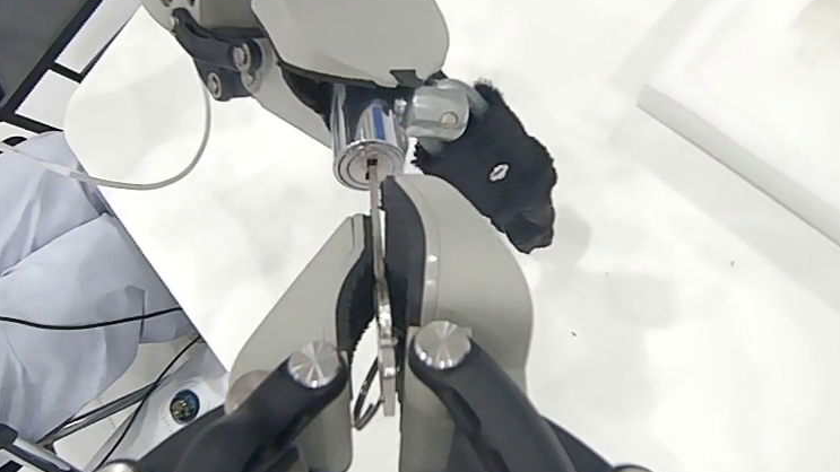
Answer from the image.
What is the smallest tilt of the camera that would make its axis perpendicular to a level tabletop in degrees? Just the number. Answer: 19
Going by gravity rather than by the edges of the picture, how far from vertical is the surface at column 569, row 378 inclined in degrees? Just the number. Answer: 90
